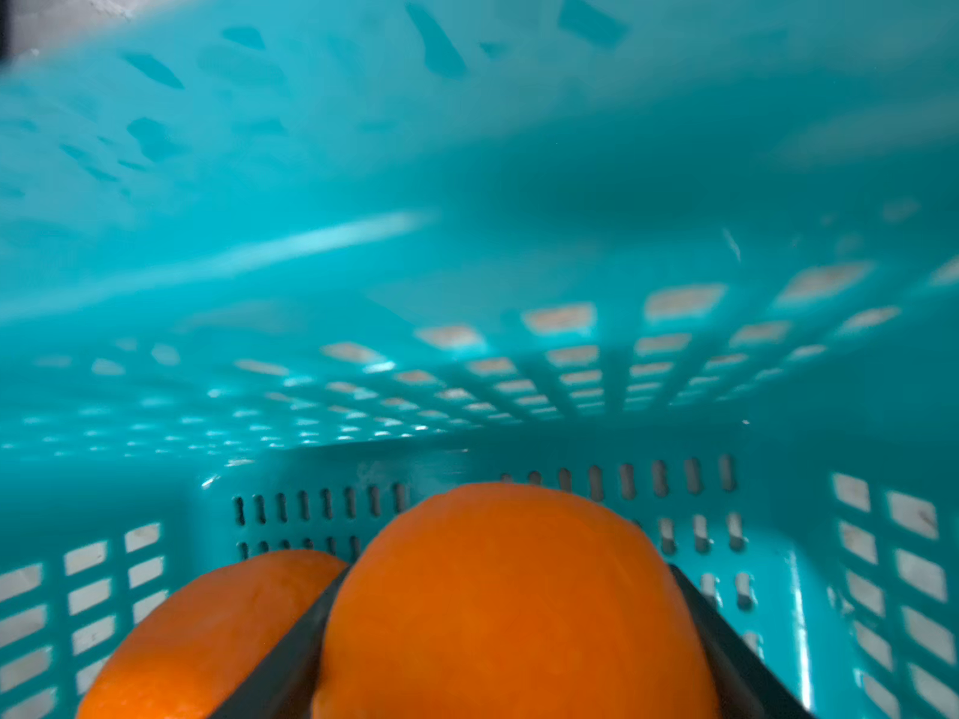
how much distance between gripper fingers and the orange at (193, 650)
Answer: Close to 76 mm.
